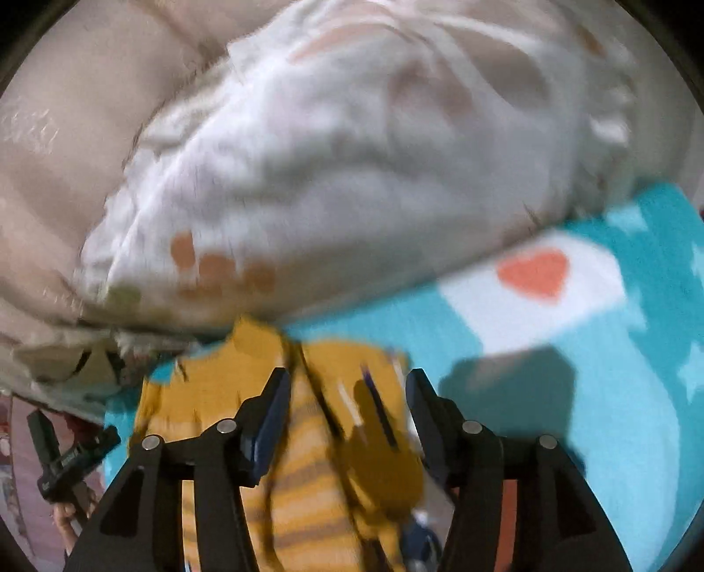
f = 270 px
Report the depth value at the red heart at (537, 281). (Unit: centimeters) Maybe 15.3 cm.
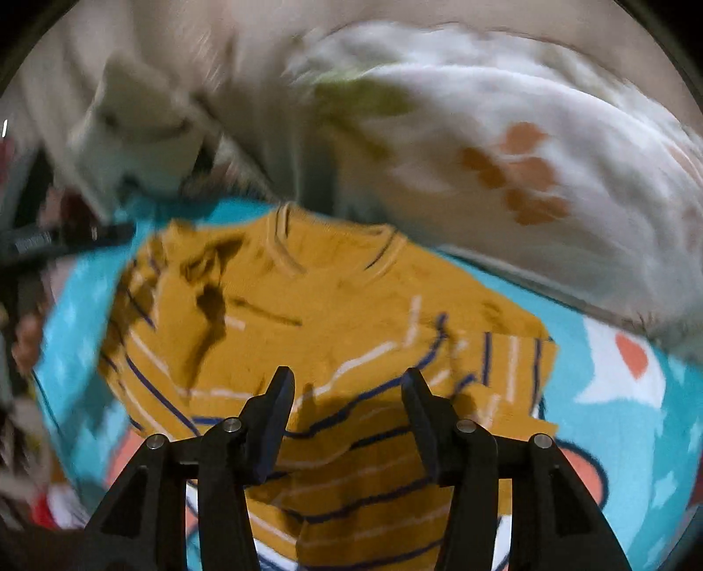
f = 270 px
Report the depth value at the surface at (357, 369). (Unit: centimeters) Maybe 16.8 cm.
